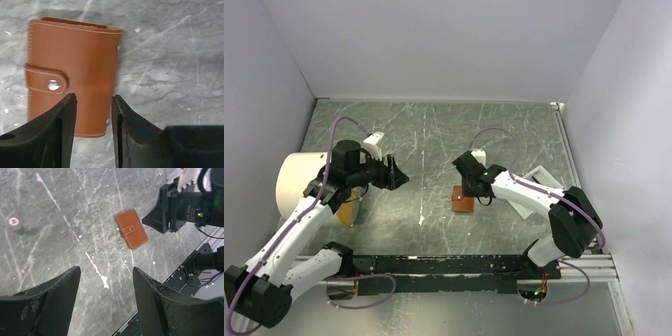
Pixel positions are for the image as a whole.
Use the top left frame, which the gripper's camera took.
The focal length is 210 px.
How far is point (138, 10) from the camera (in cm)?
18.0
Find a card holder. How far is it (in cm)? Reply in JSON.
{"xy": [71, 76], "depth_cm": 17.8}
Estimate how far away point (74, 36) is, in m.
0.17
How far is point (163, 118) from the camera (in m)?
0.21
